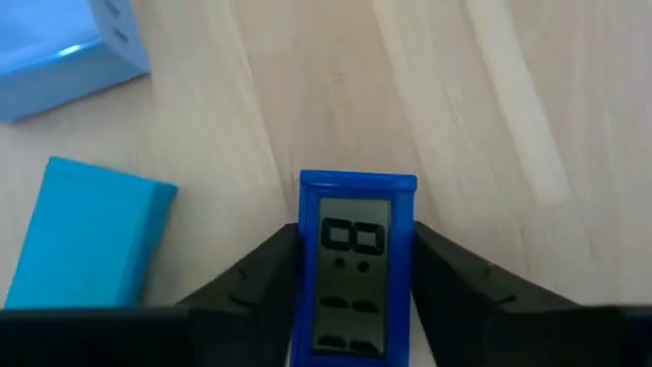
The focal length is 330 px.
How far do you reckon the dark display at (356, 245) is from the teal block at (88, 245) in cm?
7.5 centimeters
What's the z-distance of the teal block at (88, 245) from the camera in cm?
9.2 centimeters
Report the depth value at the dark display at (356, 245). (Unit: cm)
9.4 centimeters
